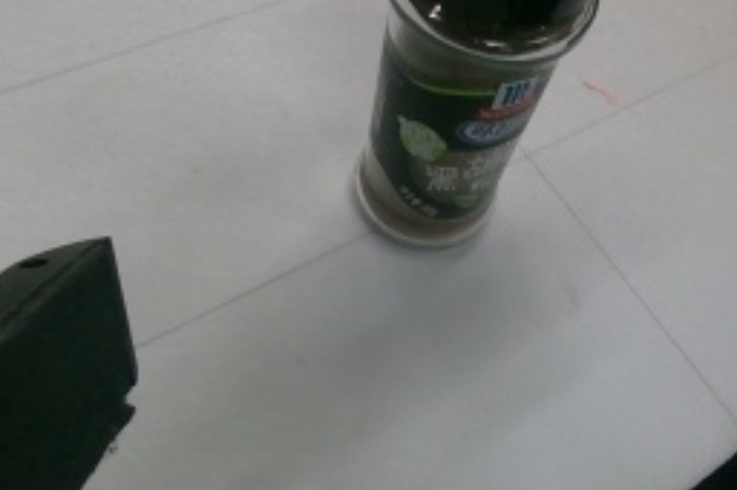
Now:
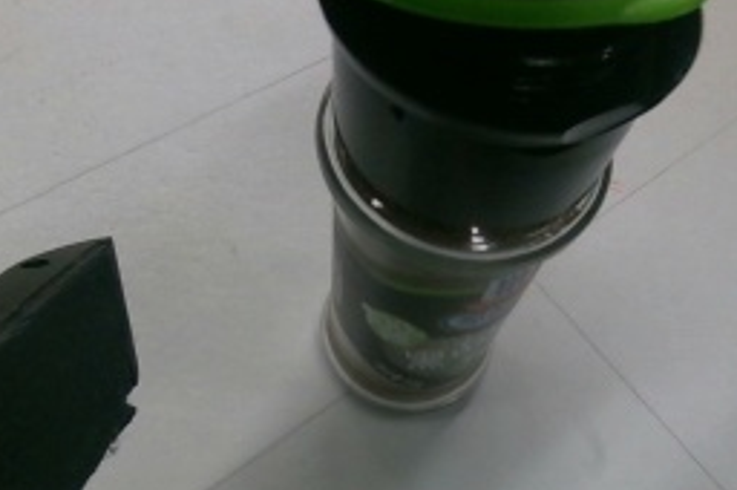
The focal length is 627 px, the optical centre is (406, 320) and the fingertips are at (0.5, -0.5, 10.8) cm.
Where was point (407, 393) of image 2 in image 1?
[422, 225]
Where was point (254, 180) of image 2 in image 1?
[308, 60]
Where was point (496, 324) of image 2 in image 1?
[502, 151]
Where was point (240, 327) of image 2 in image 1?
[286, 171]
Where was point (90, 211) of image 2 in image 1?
[166, 70]
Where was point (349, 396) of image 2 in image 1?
[373, 233]
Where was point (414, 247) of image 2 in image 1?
[446, 45]
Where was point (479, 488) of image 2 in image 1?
[473, 315]
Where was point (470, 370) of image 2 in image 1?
[476, 209]
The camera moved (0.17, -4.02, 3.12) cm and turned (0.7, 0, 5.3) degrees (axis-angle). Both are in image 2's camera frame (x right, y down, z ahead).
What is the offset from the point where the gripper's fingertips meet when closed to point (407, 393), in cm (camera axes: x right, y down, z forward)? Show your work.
Same point in image 1: (422, 225)
Lens distortion: small
Corrected for the turn = (422, 225) rotated by (-0.7, 0, -5.3) degrees = (413, 232)
Disparity in y = 232 - 393 = -161 px
Pixels from centre = 232 - 320 = -88 px
Depth = (focal length * move down - pixels from centre * move ahead) / disparity = (627 * (-4.02) - (-88) * 3.12) / (-161) = (-2520.54 - (-274.56)) / (-161) = -2245.98 / (-161) = 14.0 cm
Right of the camera = (x - centre x) * depth / focal length = (407 - 406) * 14.0 / 627 = 0.0 cm
Down from the camera = (y - centre y) * depth / focal length = (393 - 320) * 14.0 / 627 = 1.6 cm
From the fingertips = (right, down, depth) - fingertips = (0.0, 1.6, 14.0) - (0.5, -0.5, 10.8) = (-0.5, 2.1, 3.2) cm
Between the fingers? no
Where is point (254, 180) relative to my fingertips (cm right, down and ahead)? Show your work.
Same point in image 1: (308, 60)
Lens distortion: small
Corrected for the turn = (308, 60) rotated by (-0.7, 0, -5.3) degrees = (285, 79)
Disparity in y = 79 - 180 = -101 px
Pixels from centre = 79 - 320 = -241 px
Depth = (focal length * move down - pixels from centre * move ahead) / disparity = (627 * (-4.02) - (-241) * 3.12) / (-101) = (-2520.54 - (-751.92)) / (-101) = -1768.62 / (-101) = 17.5 cm
Right of the camera = (x - centre x) * depth / focal length = (254 - 406) * 17.5 / 627 = -4.2 cm
Down from the camera = (y - centre y) * depth / focal length = (180 - 320) * 17.5 / 627 = -3.9 cm
From the fingertips = (right, down, depth) - fingertips = (-4.2, -3.9, 17.5) - (0.5, -0.5, 10.8) = (-4.7, -3.4, 6.7) cm
Between the fingers? no
